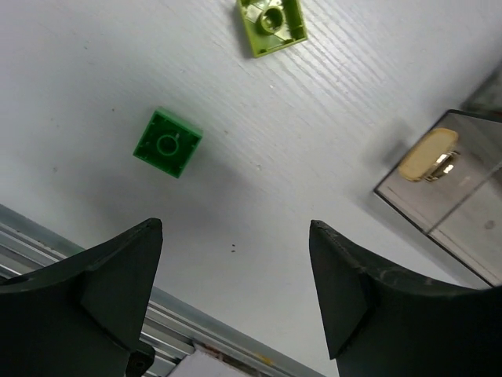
Operator: Tell me the along-axis distance from the gripper's tips to the small green brick at pixel x=166, y=143.
Robot: 63 mm more.
Operator: Going 300 mm along the direction the fingers point: short of the lime brick at pixel x=271, y=20 still?
Robot: no
Operator: For this frame, decide whether the end effector is aligned with the lime brick at pixel x=271, y=20 to within 20 mm.
Robot: no
Operator: What is the lateral distance, with direction, from the gripper tips to the small green brick at pixel x=166, y=143?
Robot: 44 mm left.
